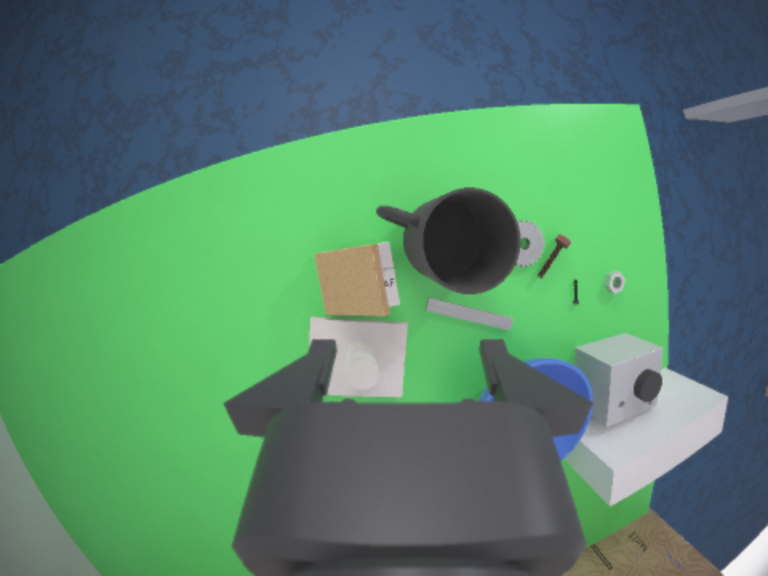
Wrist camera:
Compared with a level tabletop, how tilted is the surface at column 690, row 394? Around 90°
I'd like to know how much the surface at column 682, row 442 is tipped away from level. Around 1°
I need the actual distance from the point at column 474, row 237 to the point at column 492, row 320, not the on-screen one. Around 9.7 centimeters
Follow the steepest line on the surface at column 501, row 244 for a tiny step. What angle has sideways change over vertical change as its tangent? Around 0°
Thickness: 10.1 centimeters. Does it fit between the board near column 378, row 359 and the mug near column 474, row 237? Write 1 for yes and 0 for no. 0
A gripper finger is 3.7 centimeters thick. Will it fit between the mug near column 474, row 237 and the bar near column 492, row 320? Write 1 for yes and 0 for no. 0
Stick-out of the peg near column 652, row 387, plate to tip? Around 1.5 centimeters
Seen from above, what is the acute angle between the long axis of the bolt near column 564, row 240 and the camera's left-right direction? Around 54°
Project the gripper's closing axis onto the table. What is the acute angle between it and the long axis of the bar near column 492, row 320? Around 15°
